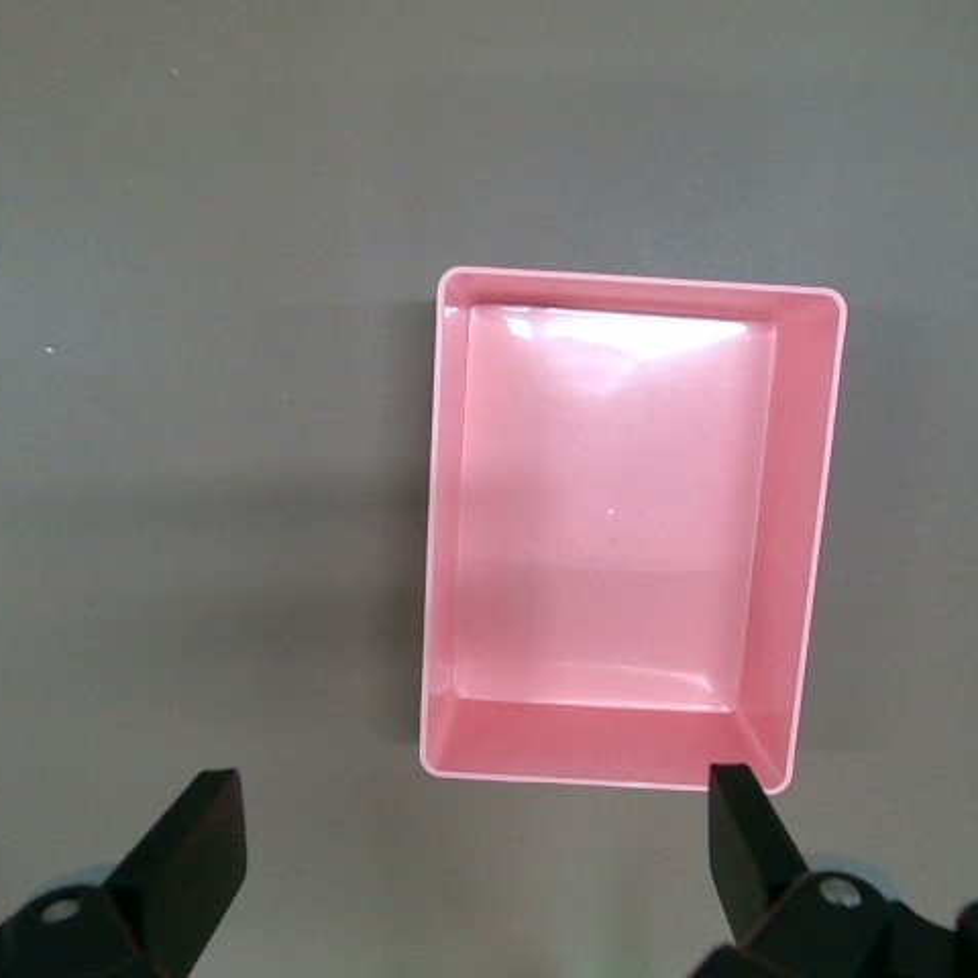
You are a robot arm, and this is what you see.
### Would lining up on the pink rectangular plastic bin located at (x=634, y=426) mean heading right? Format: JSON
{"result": true}

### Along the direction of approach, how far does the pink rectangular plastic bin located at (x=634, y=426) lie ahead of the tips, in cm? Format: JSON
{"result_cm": 41.3}

